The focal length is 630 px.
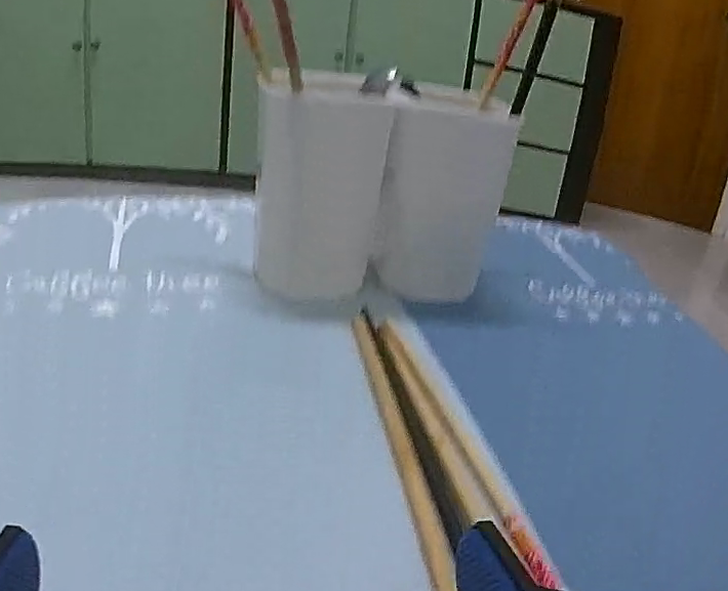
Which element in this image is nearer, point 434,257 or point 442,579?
point 442,579

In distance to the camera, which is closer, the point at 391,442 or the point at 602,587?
the point at 602,587

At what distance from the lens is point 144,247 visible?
1.323 ft

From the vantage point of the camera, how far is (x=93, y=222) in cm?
42.5

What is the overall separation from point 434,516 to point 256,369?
11.9 centimetres

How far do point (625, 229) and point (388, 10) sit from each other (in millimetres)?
1284

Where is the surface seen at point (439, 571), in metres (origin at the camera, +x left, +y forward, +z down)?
(-0.030, 0.209, 0.097)

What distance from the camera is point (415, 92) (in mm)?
391

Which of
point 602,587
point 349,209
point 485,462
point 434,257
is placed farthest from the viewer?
point 434,257

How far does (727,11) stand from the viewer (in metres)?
2.197

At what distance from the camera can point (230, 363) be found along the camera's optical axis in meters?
0.305

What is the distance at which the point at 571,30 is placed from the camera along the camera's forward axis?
1.776 metres

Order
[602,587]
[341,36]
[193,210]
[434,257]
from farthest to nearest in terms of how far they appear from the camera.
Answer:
1. [341,36]
2. [193,210]
3. [434,257]
4. [602,587]

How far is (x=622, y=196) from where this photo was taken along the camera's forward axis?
2607mm

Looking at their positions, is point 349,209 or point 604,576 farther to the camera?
point 349,209

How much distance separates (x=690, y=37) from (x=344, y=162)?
2623 millimetres

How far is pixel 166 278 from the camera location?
0.372 meters

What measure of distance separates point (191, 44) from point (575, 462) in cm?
185.9

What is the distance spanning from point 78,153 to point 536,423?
6.699 ft

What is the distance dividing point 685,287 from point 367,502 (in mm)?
2065

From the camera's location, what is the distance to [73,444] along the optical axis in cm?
23.6

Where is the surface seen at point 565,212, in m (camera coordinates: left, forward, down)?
(-0.691, 2.060, -0.288)

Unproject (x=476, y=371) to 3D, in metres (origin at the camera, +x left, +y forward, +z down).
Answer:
(-0.061, 0.336, 0.040)
